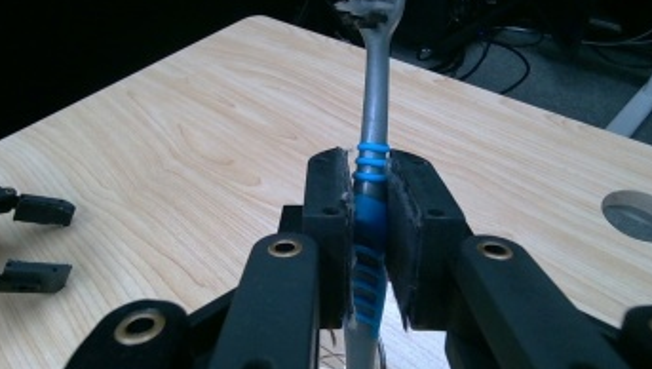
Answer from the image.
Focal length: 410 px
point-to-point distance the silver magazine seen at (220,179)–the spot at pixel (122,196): Not in view.
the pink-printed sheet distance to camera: Not visible.
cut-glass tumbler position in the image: Not in view.
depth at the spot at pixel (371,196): 97 mm.
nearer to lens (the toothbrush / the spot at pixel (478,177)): The toothbrush.
